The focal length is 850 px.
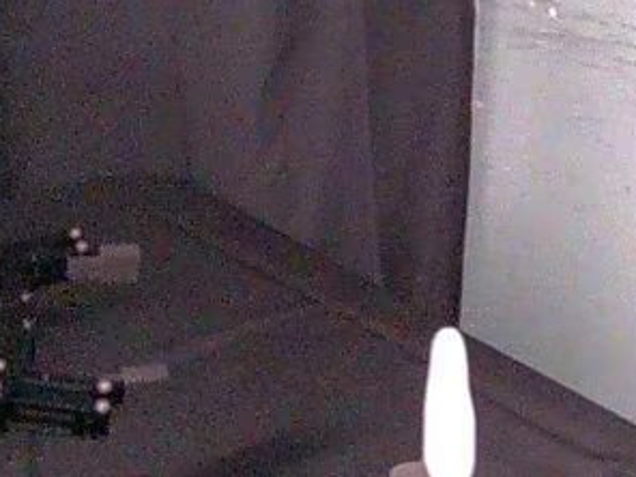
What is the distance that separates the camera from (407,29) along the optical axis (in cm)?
89.0

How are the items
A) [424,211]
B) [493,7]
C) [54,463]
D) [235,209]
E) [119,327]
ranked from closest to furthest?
[54,463], [119,327], [235,209], [493,7], [424,211]

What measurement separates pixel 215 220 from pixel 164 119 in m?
0.154

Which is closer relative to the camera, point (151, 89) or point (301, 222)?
point (151, 89)

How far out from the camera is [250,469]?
18.75 inches

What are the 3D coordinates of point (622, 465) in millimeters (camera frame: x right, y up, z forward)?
(169, -126, 466)

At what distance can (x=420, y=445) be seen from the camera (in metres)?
0.491

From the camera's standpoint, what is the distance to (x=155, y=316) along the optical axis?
2.090ft

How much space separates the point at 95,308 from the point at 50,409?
29.2cm

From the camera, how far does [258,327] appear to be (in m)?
0.619

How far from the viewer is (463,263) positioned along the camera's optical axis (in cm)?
101.3

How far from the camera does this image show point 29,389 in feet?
1.191

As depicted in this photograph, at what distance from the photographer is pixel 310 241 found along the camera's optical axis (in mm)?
994

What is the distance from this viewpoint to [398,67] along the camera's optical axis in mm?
910

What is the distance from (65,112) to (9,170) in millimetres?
78

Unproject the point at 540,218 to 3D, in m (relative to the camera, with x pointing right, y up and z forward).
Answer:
(0.244, 0.023, 0.911)

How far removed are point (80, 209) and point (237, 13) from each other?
250 millimetres

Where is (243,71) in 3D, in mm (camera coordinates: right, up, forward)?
(-77, 177, 895)

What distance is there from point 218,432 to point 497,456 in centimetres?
16.1

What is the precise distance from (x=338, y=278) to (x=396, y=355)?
4.95 inches

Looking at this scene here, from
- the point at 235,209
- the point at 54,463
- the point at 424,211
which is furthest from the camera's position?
the point at 424,211

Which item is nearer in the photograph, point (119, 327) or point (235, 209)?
point (119, 327)

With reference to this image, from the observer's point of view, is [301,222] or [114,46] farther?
[301,222]
